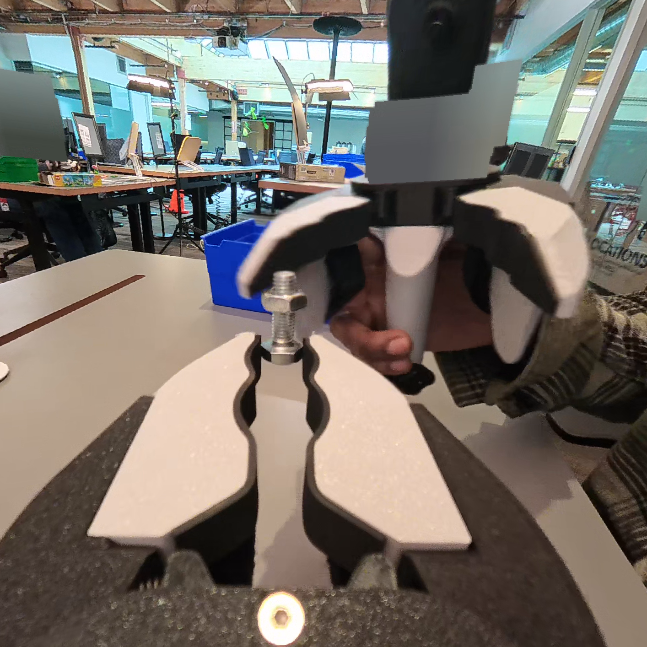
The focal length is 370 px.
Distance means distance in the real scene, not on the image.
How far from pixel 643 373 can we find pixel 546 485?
4.28 inches

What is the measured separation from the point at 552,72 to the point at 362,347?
6.391 m

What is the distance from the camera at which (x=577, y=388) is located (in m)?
0.281

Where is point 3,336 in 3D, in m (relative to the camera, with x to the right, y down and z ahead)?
(-0.381, 0.015, 0.398)

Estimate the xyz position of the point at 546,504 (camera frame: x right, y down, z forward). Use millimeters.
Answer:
(159, 133, 274)

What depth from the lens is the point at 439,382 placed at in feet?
1.367

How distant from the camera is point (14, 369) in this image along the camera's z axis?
34.3cm

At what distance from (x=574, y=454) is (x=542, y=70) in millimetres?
6353

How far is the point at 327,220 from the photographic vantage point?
0.158m

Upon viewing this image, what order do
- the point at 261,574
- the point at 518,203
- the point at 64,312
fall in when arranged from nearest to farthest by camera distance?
1. the point at 518,203
2. the point at 261,574
3. the point at 64,312

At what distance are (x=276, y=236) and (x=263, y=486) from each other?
19.0 cm

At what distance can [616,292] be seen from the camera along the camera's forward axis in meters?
3.369

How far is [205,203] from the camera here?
4322 mm

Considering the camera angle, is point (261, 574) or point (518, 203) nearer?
point (518, 203)

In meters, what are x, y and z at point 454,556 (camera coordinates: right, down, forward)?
(0.021, 0.039, 0.060)

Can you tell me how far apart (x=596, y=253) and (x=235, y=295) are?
423.5 centimetres

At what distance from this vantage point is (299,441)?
0.300 meters

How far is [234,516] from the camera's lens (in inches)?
2.53

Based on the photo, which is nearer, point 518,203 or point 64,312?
point 518,203

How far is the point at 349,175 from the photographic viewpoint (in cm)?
214.4

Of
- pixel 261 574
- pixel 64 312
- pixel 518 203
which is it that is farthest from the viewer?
pixel 64 312

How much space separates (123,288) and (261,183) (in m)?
1.352
